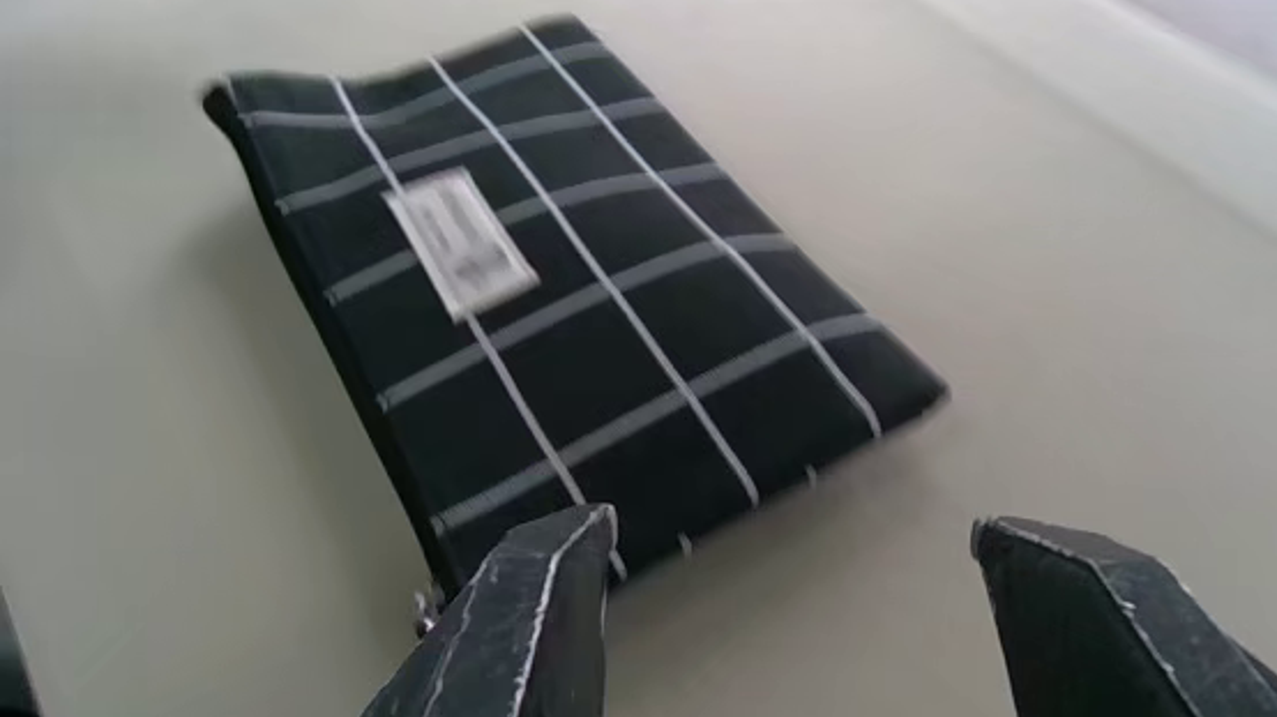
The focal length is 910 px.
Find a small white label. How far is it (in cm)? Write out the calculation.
Pixel: (473, 263)
Edges: (420, 262), (496, 219)
Span in pixels = √((496 - 420)² + (262 - 219)²) = 87 px
True span ≈ 2.2 cm
Depth = focal length · true span / span in pixels = 910 · 2.2 / 87 = 23.0 cm
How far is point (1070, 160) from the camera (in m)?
0.270
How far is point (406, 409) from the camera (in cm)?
20.4
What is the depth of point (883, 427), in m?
0.199
